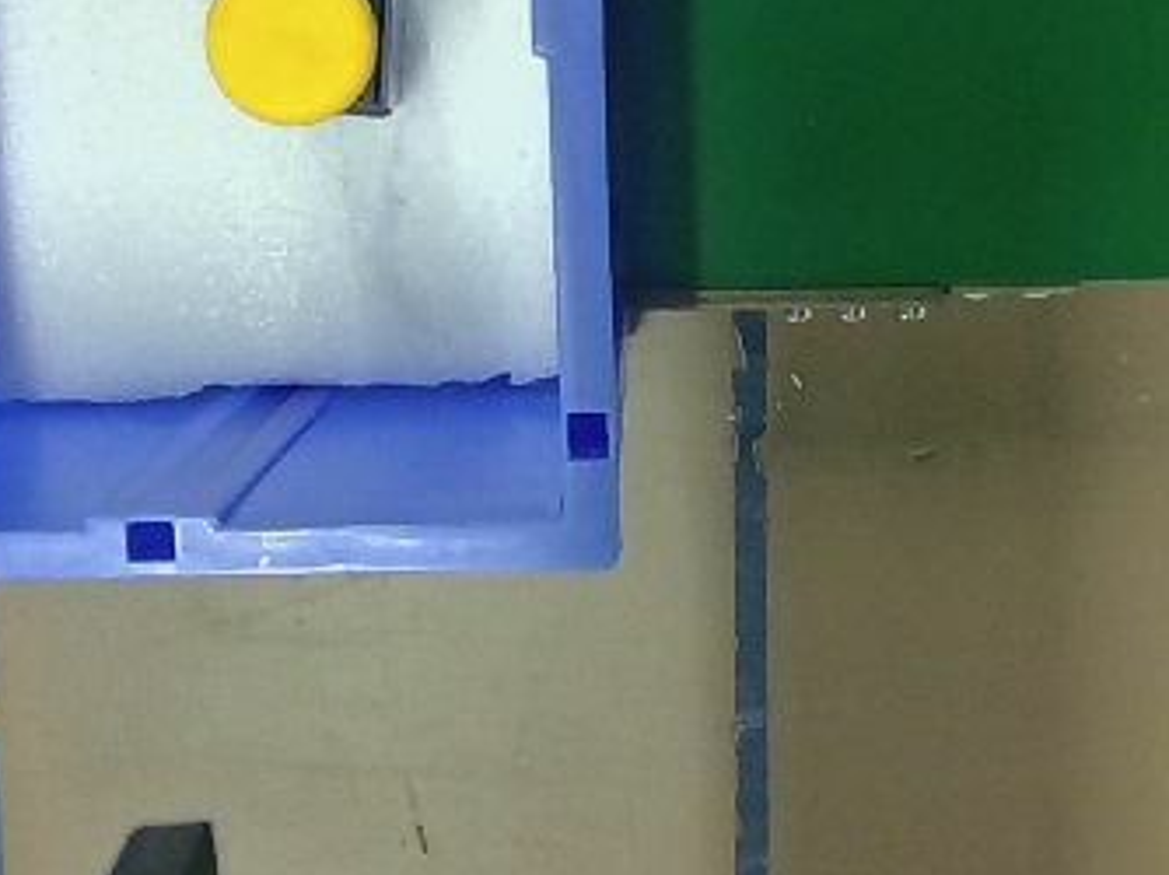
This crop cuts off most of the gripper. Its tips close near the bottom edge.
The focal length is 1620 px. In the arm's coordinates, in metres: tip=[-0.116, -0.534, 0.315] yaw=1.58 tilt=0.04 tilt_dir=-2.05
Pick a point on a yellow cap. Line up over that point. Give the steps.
Yellow cap: at (292, 19)
Spot straight below the gripper: (666, 363)
Gap right in the picture ≈ -0.082 m
Gap up in the picture ≈ 0.097 m
Picture right, in the arm's axes = (cos(yaw), sin(yaw)) = (cos(1.58), sin(1.58)) = (-0.009, 1.000)
Picture up, in the arm's axes = (-sin(yaw), cos(yaw)) = (-1.000, -0.009)
Move = gap right · picture right + gap up · picture up = -0.082 · (-0.009, 1.000) + 0.097 · (-1.000, -0.009) = (-0.096, -0.083) m
New position = tip + move = (-0.116, -0.534) + (-0.096, -0.083) = (-0.212, -0.617) m
Length of the move = √((-0.096)² + (-0.083)²) = 0.127 m
Lined up before moving (within 0.02 m)? 0.127 ≥ 0.02, so no
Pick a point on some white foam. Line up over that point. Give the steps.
White foam: at (183, 246)
Spot straight below the gripper: (666, 363)
Gap right in the picture ≈ -0.133 m
Gap up in the picture ≈ 0.040 m
Picture right, in the arm's axes = (cos(yaw), sin(yaw)) = (cos(1.58), sin(1.58)) = (-0.009, 1.000)
Picture up, in the arm's axes = (-sin(yaw), cos(yaw)) = (-1.000, -0.009)
Move = gap right · picture right + gap up · picture up = -0.133 · (-0.009, 1.000) + 0.040 · (-1.000, -0.009) = (-0.039, -0.133) m
New position = tip + move = (-0.116, -0.534) + (-0.039, -0.133) = (-0.155, -0.667) m
Length of the move = √((-0.039)² + (-0.133)²) = 0.139 m
Lined up before moving (within 0.02 m)? 0.139 ≥ 0.02, so no
